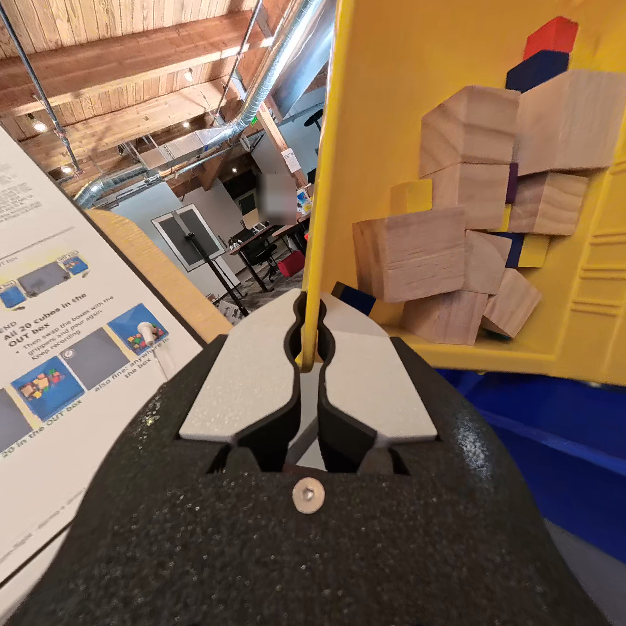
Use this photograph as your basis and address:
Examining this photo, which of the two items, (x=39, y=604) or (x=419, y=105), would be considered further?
(x=419, y=105)

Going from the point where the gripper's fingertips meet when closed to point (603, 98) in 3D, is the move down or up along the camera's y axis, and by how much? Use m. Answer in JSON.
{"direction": "up", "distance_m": 0.124}

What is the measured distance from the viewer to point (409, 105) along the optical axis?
0.607ft

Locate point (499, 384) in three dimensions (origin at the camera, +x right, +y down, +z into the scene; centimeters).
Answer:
(15.2, 5.8, 21.4)

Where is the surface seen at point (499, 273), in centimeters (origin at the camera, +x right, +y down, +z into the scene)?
(12.9, -2.8, 18.2)

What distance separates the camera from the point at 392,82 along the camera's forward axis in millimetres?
181

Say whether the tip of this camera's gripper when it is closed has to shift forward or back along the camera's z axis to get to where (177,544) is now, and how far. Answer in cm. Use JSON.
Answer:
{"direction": "back", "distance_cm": 10.0}

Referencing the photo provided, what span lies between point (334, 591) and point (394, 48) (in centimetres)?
26.7

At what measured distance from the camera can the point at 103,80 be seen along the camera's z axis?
9.670 feet

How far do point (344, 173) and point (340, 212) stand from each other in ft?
0.086

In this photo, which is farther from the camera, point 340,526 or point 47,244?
point 47,244

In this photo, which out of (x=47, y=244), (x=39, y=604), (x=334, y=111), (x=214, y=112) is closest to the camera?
(x=39, y=604)

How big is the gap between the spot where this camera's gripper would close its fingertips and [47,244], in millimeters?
236

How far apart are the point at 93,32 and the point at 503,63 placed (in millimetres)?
4572

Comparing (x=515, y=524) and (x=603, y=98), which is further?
(x=603, y=98)

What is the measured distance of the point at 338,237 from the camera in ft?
0.597

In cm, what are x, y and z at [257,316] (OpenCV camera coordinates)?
(-2.2, 0.1, 10.5)

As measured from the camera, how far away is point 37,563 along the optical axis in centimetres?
13.4

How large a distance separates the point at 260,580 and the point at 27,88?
4.478m

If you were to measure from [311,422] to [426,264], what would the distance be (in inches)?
9.17

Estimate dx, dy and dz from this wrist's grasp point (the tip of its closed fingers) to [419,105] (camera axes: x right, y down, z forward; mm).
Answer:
(77, -138, 43)

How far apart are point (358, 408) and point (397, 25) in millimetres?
250

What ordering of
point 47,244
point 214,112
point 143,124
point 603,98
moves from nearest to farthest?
point 603,98
point 47,244
point 143,124
point 214,112

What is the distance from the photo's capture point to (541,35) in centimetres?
18.6

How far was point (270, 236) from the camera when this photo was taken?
4600 millimetres

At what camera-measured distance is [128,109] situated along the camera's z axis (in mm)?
4088

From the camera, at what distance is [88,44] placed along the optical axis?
2870 mm
